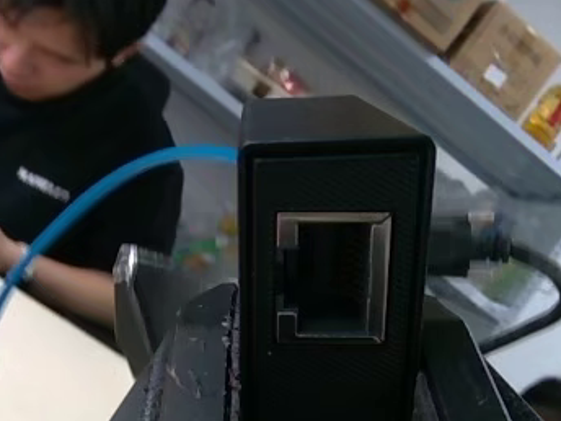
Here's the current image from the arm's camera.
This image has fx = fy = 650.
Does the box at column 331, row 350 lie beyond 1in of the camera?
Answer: yep
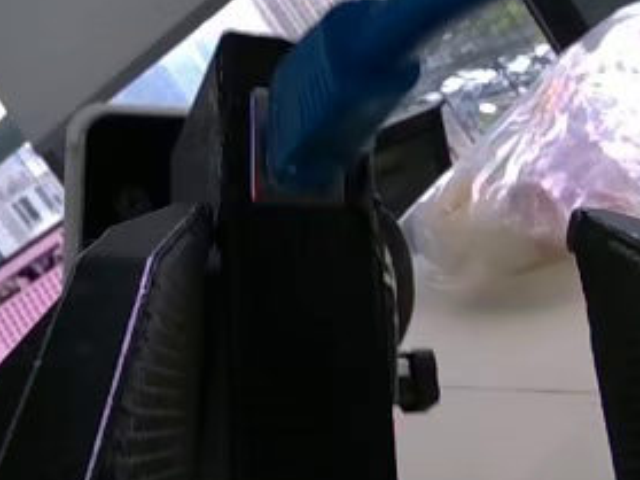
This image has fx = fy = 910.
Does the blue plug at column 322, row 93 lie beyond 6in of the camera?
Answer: nope
